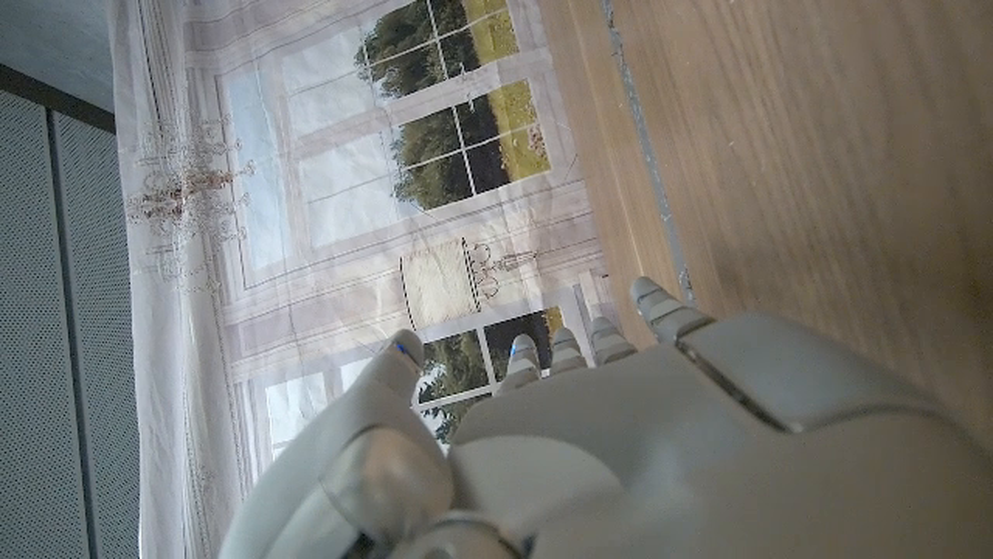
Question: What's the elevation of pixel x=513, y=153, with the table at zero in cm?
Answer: 9.4 centimetres

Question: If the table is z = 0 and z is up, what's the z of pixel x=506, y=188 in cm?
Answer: 11.8 centimetres

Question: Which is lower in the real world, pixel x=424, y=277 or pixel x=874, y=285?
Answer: pixel x=874, y=285

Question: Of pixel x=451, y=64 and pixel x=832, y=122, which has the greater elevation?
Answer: pixel x=451, y=64

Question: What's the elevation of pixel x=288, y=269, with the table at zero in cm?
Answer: 50.5 centimetres

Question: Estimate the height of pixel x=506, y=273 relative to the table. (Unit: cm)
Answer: 14.7 centimetres

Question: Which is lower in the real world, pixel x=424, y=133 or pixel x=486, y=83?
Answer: pixel x=486, y=83

